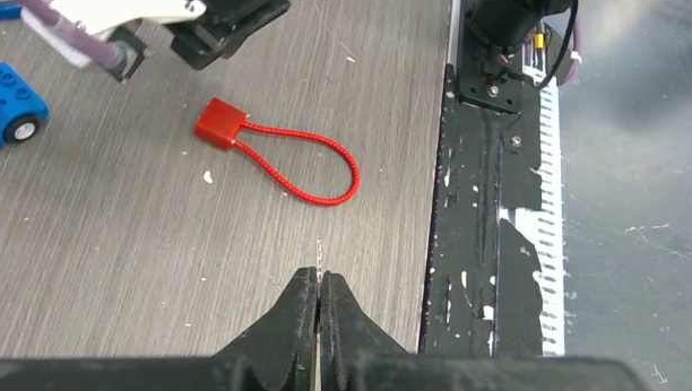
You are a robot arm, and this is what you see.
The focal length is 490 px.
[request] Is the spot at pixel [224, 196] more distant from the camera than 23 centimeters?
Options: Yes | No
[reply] Yes
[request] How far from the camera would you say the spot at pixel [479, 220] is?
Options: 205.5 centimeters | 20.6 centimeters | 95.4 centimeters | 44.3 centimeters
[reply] 44.3 centimeters
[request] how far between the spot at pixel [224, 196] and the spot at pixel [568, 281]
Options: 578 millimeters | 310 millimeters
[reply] 310 millimeters
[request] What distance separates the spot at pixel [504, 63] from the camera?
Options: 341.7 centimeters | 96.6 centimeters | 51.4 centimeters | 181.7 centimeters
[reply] 51.4 centimeters
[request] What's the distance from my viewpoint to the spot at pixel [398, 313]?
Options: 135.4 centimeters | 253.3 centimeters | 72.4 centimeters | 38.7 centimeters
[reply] 38.7 centimeters
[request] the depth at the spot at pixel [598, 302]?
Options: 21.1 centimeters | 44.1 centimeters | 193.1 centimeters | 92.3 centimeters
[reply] 44.1 centimeters
